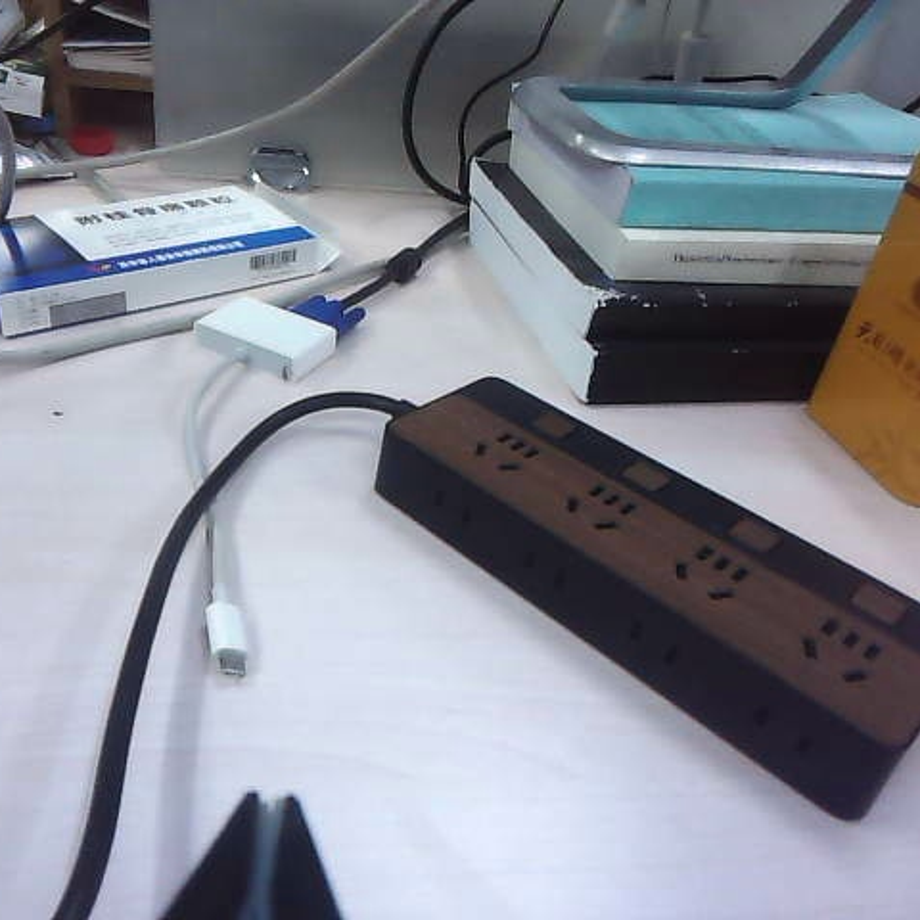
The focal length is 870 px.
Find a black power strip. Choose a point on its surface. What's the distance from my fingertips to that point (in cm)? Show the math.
Where the fingertips would meet: at (270, 811), depth: about 9.5 cm
Black power strip: at (666, 577), depth: about 27.8 cm
Forward = object depth - fingertip depth = 27.8 - 9.5 = 18.3 cm
Right of the fingertips: about 10.8 cm
Down from the fingertips: about -0.1 cm
Total distance = sqrt(forward^2 + right^2 + down^2) = sqrt(18.3^2 + 10.8^2 + (-0.1)^2) = 21.2 cm
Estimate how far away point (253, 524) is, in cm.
33.1
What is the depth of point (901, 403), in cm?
37.8
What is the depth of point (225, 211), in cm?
53.4
